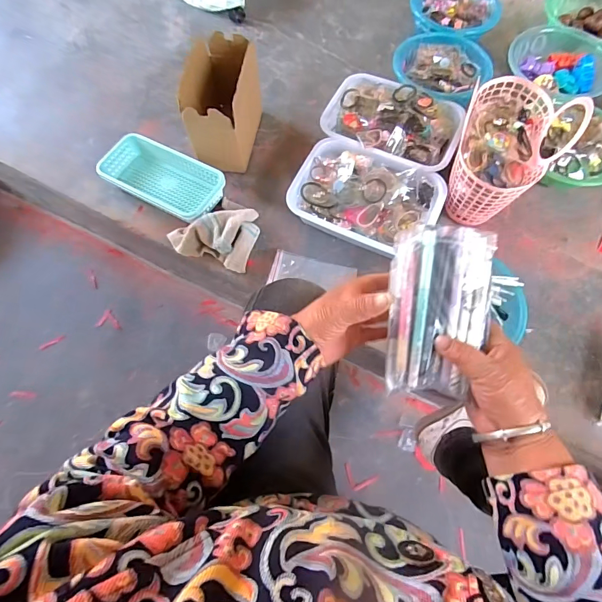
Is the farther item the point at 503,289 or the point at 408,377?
the point at 503,289

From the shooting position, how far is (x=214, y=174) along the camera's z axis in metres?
0.788

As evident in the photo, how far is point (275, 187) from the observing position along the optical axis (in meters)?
0.855

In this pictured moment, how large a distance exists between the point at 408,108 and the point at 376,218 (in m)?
0.272

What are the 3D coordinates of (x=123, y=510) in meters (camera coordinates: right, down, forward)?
(-0.119, 0.141, 0.255)

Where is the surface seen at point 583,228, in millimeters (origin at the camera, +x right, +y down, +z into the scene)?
(598, -153, 805)

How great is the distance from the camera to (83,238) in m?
0.972

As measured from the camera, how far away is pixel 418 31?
3.285 feet

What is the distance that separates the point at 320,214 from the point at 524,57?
70.6 centimetres

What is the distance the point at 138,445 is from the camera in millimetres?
304

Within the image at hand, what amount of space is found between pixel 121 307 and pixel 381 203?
2.179 feet

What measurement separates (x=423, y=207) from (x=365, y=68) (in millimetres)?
488

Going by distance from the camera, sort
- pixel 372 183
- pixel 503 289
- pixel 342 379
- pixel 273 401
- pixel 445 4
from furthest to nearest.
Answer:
1. pixel 445 4
2. pixel 342 379
3. pixel 372 183
4. pixel 503 289
5. pixel 273 401

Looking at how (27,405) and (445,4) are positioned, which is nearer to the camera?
(27,405)

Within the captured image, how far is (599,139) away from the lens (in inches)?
31.59

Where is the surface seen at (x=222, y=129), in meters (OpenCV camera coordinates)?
(-0.151, -0.327, 0.726)

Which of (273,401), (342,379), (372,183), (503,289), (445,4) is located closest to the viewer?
(273,401)

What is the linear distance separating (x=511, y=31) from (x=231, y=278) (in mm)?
1052

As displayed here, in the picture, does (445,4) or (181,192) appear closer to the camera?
(181,192)

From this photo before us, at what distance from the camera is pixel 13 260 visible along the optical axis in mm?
978

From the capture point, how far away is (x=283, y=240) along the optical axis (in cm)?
81.0

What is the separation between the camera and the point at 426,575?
219 millimetres

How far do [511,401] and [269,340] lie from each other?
0.706ft
